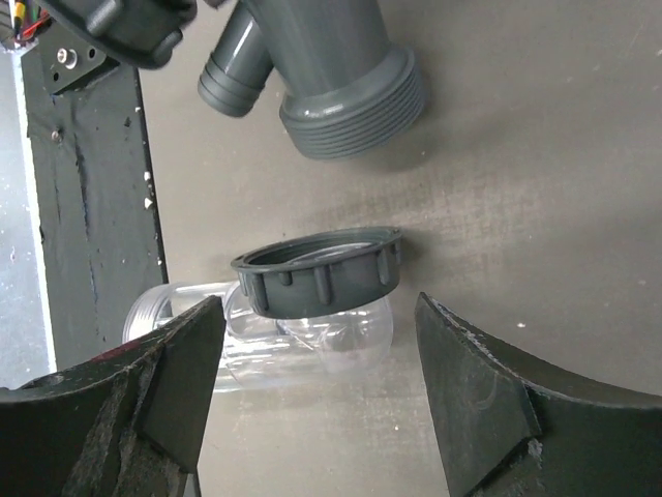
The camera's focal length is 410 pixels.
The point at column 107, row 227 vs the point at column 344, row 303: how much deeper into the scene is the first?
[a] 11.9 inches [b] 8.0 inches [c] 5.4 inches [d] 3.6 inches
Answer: c
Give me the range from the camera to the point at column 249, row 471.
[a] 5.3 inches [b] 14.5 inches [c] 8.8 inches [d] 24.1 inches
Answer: c
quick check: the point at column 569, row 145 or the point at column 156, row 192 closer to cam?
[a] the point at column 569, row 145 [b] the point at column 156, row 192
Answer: a
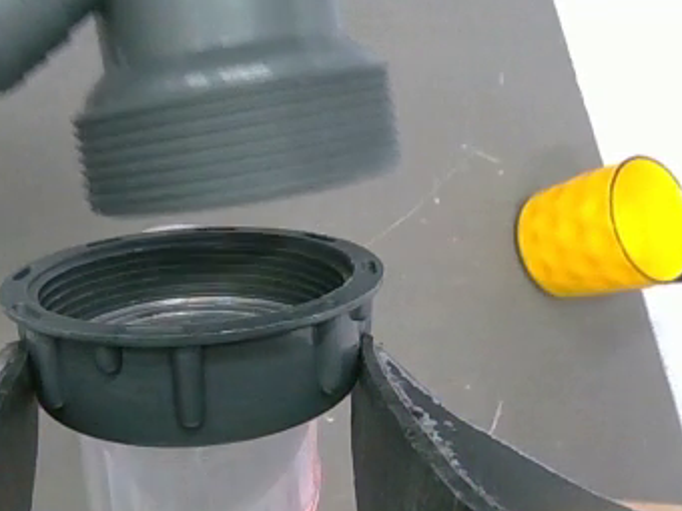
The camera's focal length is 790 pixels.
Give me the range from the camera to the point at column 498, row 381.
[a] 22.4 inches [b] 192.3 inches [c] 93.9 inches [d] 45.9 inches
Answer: a
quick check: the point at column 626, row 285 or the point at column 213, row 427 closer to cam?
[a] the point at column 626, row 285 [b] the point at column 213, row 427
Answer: b
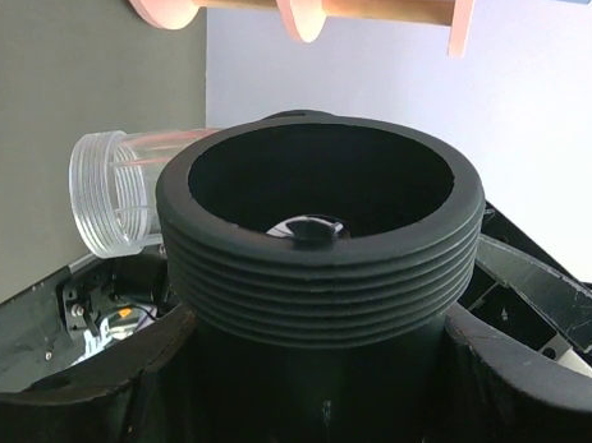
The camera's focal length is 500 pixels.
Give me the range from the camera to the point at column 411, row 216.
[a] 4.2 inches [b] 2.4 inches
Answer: a
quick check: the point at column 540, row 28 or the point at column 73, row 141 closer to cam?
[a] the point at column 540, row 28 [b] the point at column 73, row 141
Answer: b
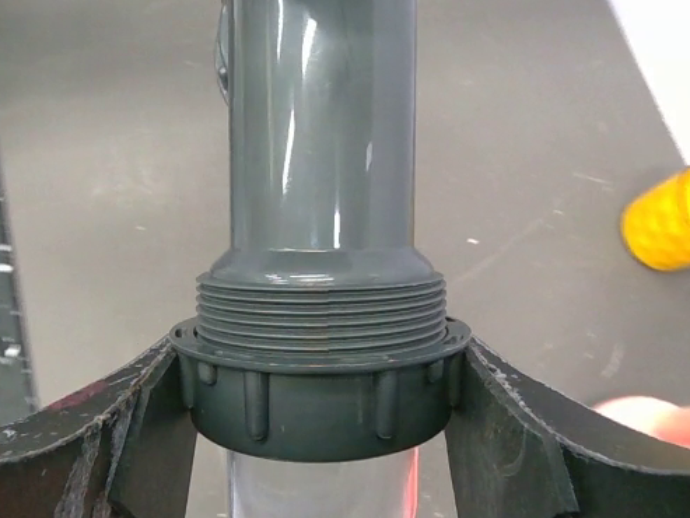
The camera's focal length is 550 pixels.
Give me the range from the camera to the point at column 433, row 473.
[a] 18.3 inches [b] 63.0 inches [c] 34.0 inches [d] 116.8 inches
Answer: a
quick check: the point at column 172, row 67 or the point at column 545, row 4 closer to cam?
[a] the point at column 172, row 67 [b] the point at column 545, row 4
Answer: a
